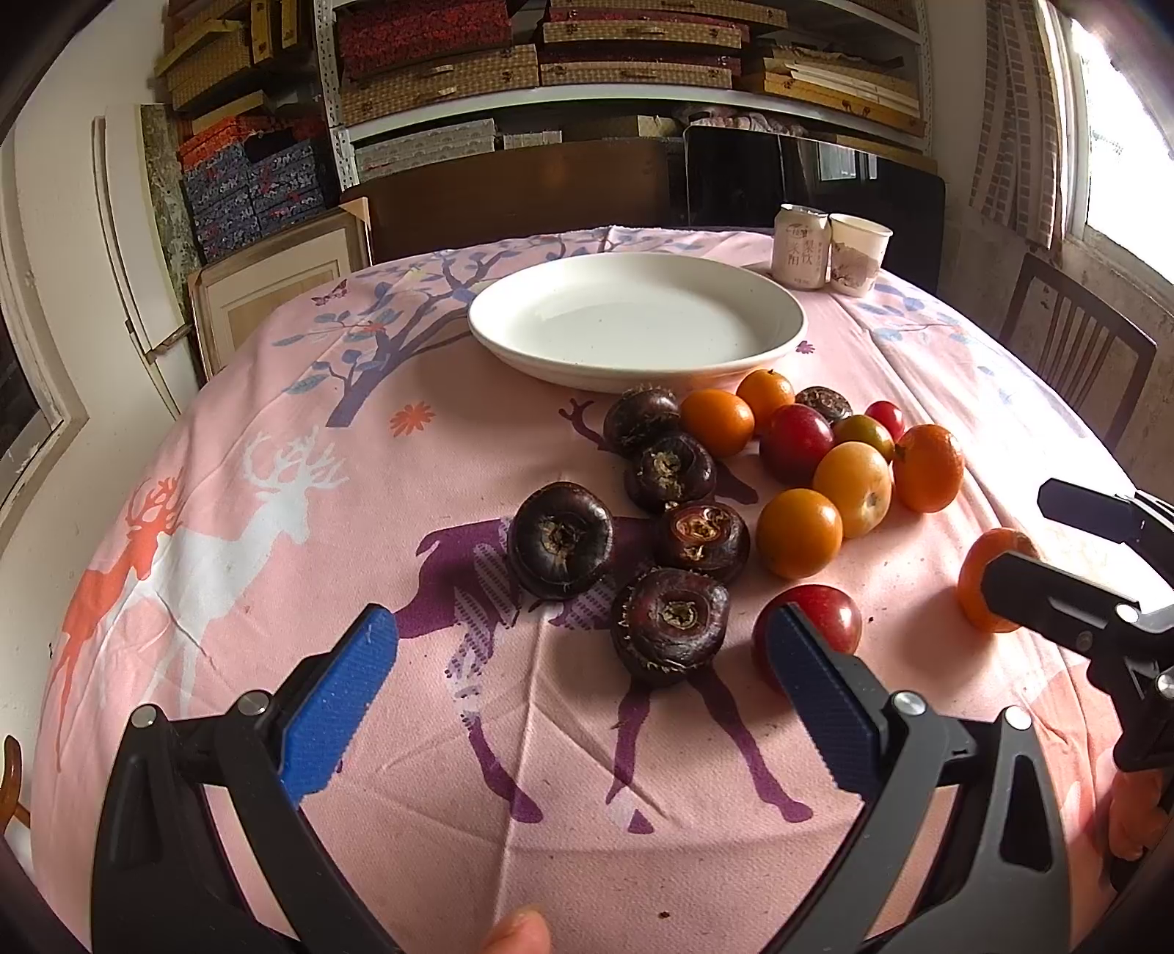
[request] Suppose the small red fruit at column 797, row 439 leans over sideways onto the dark brown round fruit at column 560, row 534. Which side of the small red fruit at column 797, row 439 should be propped, right or left, camera's view? Answer in JSON.
[reply] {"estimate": "left"}
[request] If this photo were mirrored horizontally, would the orange at column 800, row 531 appear to the right or left of the dark brown round fruit at column 560, row 534? Answer in JSON.
[reply] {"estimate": "left"}
